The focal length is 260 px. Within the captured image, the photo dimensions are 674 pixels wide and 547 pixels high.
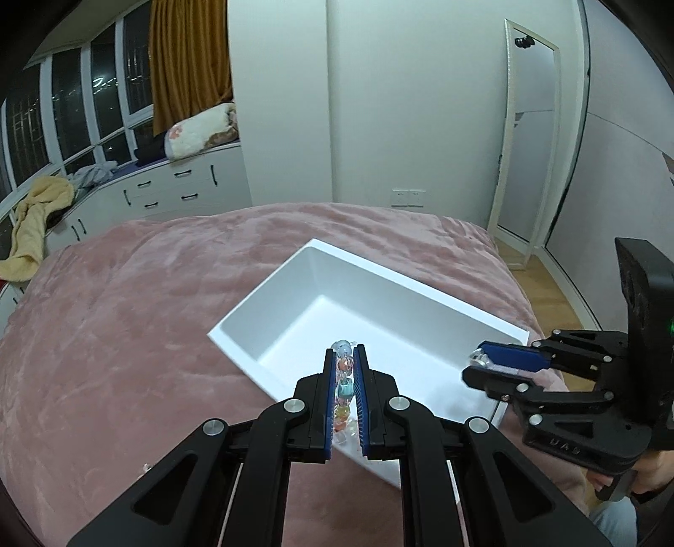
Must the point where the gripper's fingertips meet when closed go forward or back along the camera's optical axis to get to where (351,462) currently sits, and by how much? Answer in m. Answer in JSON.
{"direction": "forward", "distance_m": 0.103}

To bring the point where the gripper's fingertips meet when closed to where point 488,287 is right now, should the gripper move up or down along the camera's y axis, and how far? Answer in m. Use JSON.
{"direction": "up", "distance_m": 0.039}

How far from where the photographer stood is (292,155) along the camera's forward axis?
960 millimetres

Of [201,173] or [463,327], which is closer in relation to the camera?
[463,327]

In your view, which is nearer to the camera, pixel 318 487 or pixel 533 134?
pixel 318 487

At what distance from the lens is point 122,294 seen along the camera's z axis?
403 millimetres

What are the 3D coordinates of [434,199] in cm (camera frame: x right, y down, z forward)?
(49.2, -47.3, 122.6)

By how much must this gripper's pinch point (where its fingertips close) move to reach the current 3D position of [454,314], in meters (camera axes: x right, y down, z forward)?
(0.117, -0.009, 0.115)

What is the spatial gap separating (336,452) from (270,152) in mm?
1066

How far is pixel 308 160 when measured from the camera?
3.213 feet

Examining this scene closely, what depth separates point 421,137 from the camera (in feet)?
3.263

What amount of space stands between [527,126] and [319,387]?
2.095 m

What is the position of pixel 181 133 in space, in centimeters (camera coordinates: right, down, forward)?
(-90.0, -89.2, 106.7)

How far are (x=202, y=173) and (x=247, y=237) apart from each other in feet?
3.758

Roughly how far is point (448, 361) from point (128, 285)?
61.6 centimetres

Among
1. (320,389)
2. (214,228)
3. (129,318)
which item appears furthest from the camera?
(214,228)

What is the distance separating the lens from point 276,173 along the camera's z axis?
1014mm

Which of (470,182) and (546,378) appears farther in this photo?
(470,182)

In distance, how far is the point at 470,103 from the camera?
0.838 m

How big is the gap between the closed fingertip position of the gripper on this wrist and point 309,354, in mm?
217

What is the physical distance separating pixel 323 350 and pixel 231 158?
1341mm

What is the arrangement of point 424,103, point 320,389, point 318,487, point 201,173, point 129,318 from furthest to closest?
1. point 201,173
2. point 424,103
3. point 129,318
4. point 318,487
5. point 320,389

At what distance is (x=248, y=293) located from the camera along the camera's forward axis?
0.407 m

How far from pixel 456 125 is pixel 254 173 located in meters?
0.948

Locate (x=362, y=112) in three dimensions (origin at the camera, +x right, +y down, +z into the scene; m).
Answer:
(0.101, -0.765, 0.919)

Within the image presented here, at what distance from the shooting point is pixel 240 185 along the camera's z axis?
1356 millimetres

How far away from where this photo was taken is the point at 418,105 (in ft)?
2.894
